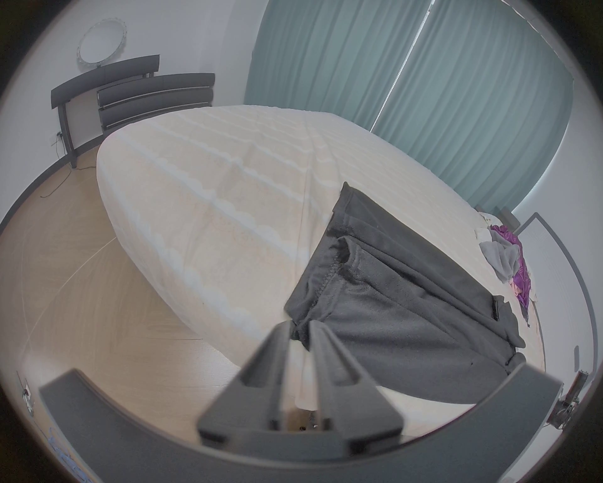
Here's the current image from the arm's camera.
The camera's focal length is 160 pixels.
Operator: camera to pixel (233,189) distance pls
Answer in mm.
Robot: 181 mm
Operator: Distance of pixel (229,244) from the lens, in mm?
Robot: 138 mm
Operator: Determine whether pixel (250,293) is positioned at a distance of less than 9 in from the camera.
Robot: yes
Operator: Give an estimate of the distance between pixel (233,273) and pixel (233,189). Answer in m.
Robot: 0.107 m
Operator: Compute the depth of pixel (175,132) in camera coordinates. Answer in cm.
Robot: 23.8 cm
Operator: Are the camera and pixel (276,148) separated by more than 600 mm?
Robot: no
